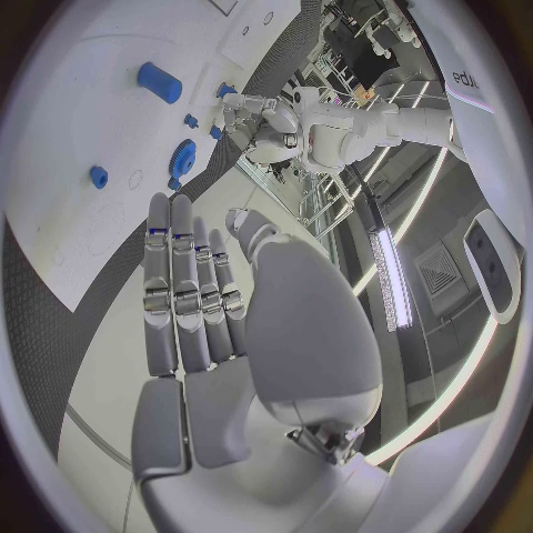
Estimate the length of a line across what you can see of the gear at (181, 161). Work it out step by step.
Real size ~ 7.9 cm
Opposite edges: (169, 187), (192, 141)
Size in pixels = sqrt((192 - 169)**2 + (187 - 141)**2) = 51 px
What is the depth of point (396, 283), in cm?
48.8
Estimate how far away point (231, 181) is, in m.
1.35
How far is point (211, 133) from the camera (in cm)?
25.8
